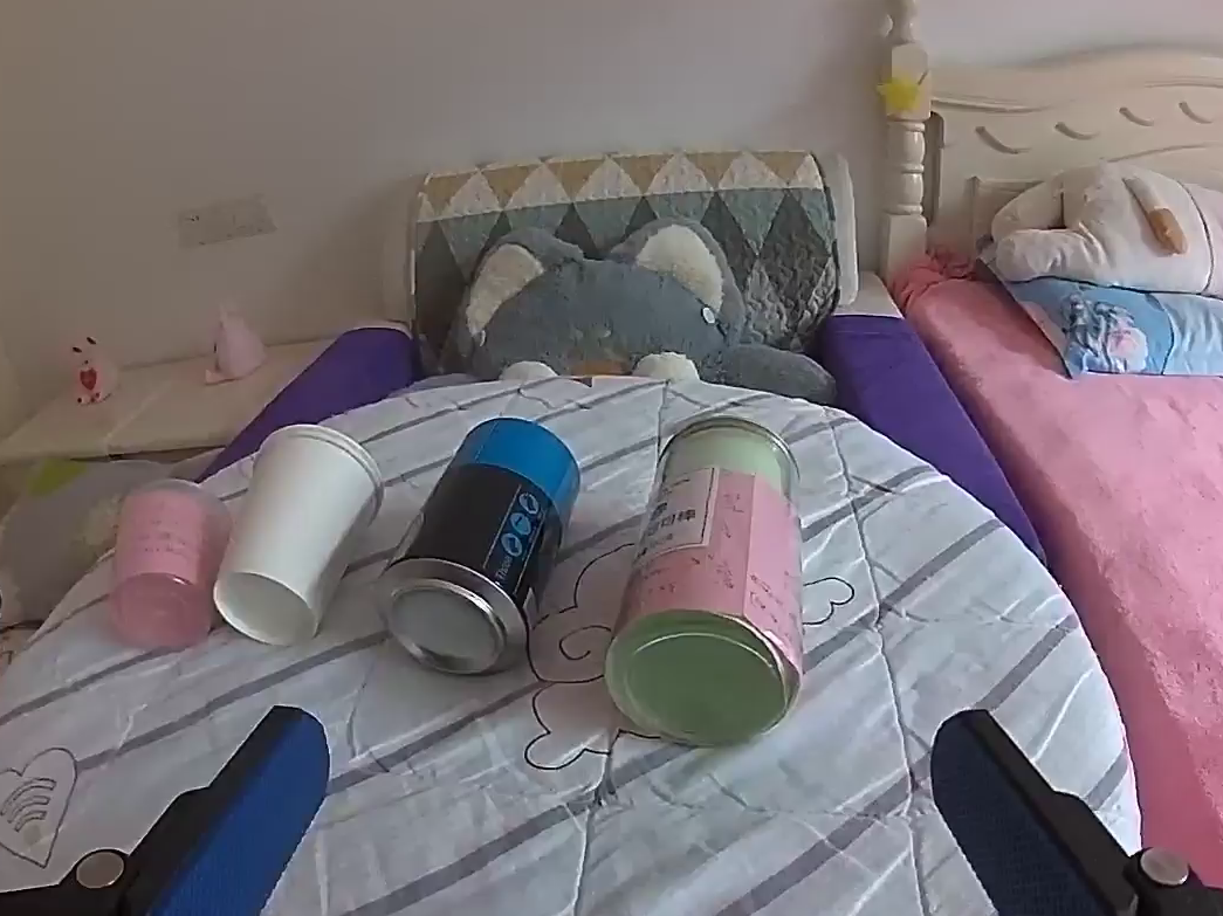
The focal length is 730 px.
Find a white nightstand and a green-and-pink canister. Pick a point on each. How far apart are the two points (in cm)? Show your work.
White nightstand: pixel (160, 410), depth ≈ 119.8 cm
Green-and-pink canister: pixel (707, 636), depth ≈ 22.1 cm
Gap across the image ≈ 96.6 cm
Depth gap = 119.8 - 22.1 = 97.7 cm
Distance = √(gap across the image² + depth gap²) = √(96.6² + 97.7²) = 137.4 cm
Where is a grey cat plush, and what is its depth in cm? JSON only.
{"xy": [544, 309], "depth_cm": 94.6}
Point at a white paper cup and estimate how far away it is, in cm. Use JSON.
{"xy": [317, 494], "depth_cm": 31.9}
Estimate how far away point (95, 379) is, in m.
1.287
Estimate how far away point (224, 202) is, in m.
1.210
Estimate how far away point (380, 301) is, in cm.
131.1
